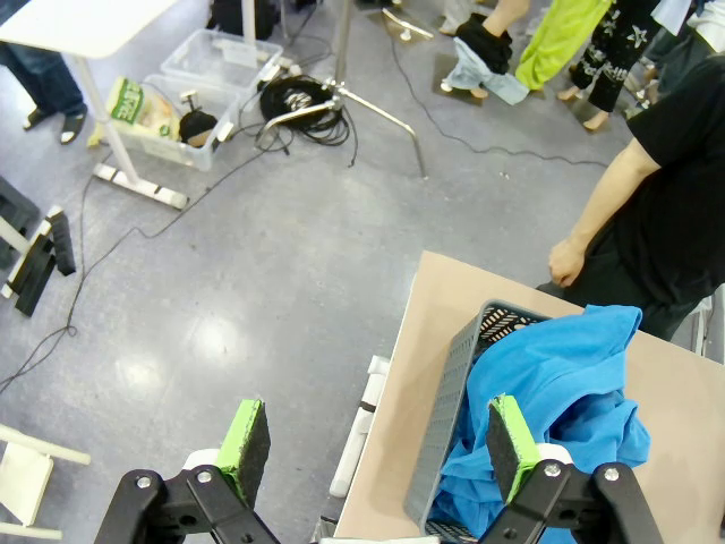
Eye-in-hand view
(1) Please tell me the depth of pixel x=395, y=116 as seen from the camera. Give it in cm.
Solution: 189 cm
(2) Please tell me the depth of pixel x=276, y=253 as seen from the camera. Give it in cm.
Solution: 153 cm
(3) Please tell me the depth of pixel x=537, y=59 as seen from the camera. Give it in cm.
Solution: 191 cm
